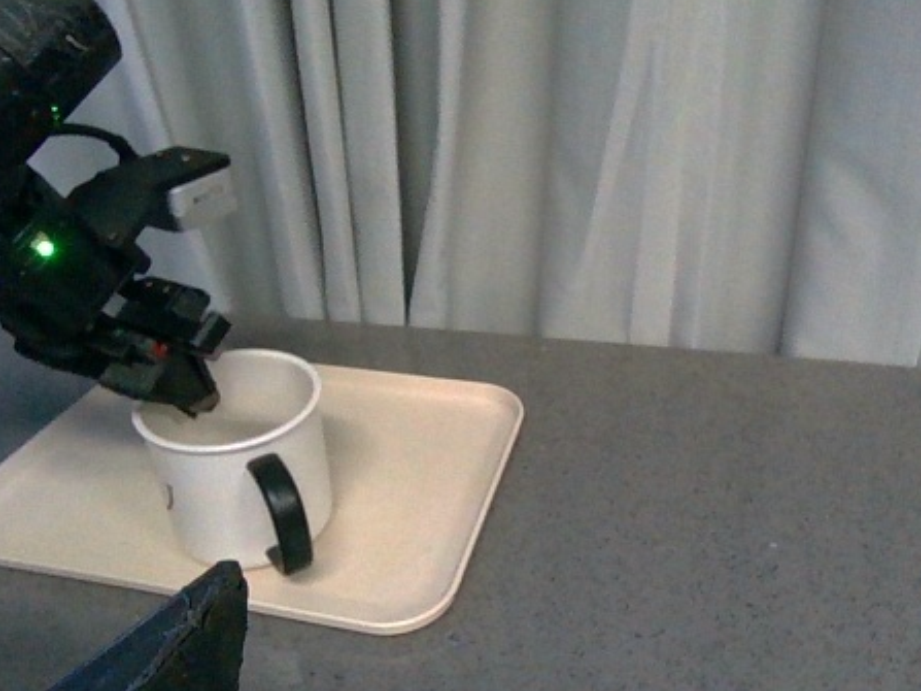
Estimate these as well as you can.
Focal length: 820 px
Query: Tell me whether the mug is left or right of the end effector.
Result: Left
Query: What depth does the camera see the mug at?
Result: Approximately 39.3 centimetres
